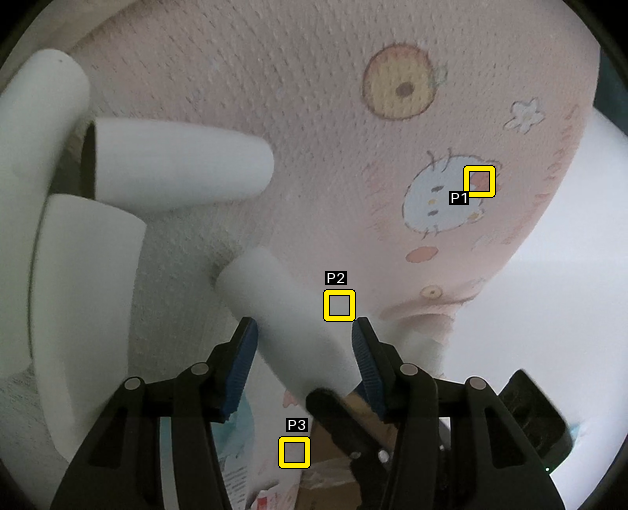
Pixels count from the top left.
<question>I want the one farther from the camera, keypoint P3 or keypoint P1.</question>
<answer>keypoint P3</answer>
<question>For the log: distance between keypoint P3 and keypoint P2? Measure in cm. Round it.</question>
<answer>24</answer>
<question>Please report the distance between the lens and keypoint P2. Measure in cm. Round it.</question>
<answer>38</answer>
